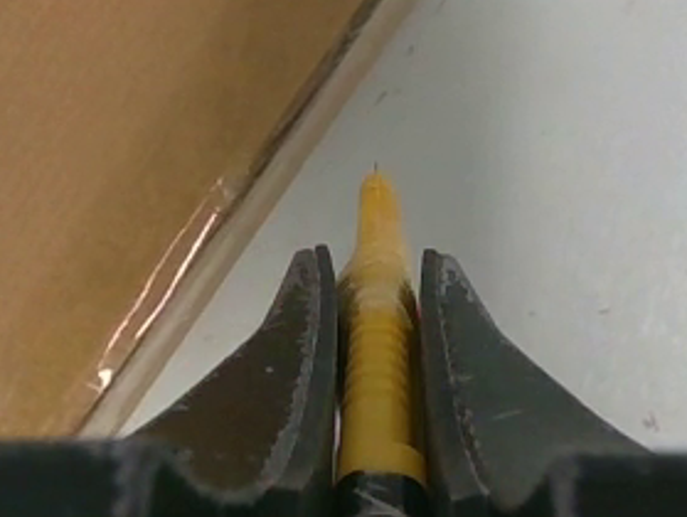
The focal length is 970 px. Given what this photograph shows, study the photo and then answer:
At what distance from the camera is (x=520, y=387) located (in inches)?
3.66

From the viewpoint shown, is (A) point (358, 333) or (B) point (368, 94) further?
(B) point (368, 94)

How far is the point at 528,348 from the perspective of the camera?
27.7 cm

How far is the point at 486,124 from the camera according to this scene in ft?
0.906

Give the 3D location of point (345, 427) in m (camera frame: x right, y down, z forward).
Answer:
(0.000, 0.018, 0.105)

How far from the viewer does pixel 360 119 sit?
0.285 meters

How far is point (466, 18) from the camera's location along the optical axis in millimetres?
276

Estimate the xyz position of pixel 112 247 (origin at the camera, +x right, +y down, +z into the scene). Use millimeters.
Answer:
(-61, -4, 254)

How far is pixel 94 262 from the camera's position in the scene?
25.6cm

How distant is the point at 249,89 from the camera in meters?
0.243

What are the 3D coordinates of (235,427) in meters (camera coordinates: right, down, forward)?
(-0.009, 0.014, 0.085)

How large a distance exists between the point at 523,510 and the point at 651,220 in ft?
0.786

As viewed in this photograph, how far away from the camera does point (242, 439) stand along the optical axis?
0.081 m

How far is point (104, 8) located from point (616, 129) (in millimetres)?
144

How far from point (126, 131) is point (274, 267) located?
2.57 inches

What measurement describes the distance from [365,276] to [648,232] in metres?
0.152

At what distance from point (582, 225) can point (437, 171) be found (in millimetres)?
45

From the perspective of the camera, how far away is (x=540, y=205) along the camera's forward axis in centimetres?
27.4
